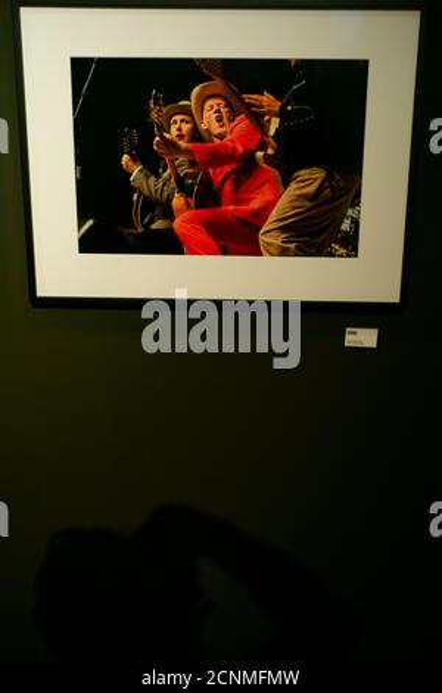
**Question:** How far away from the viewer does the photograph of musician near (308, 168) sit? Roughly is fine.
**Answer:** 5 ft

